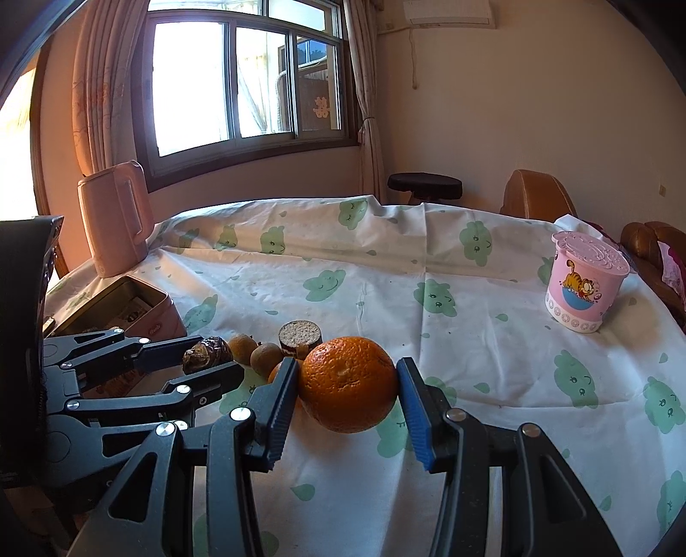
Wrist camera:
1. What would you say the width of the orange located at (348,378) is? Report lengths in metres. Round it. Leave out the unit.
0.04
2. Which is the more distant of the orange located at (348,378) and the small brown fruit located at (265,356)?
small brown fruit
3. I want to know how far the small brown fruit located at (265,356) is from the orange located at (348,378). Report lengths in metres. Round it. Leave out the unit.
0.10
